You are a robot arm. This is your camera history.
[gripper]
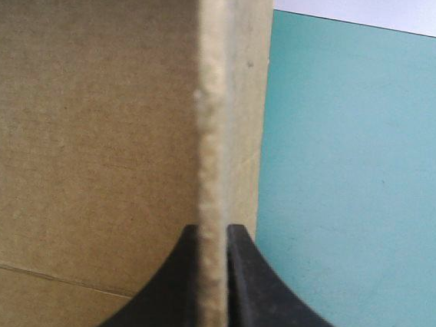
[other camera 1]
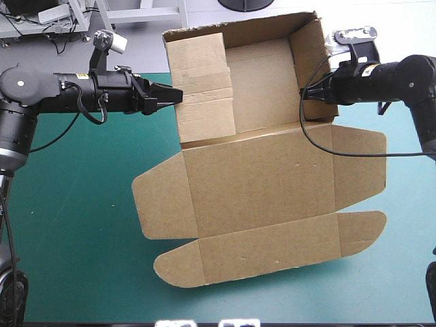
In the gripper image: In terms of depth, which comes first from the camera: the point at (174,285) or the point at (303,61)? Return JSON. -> {"result": "point at (174,285)"}
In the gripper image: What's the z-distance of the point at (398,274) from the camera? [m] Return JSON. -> {"result_m": 0.379}
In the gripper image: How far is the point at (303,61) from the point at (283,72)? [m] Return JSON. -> {"result_m": 0.030}
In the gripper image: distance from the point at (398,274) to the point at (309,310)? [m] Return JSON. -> {"result_m": 0.350}
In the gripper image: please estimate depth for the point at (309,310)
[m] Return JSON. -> {"result_m": 0.077}
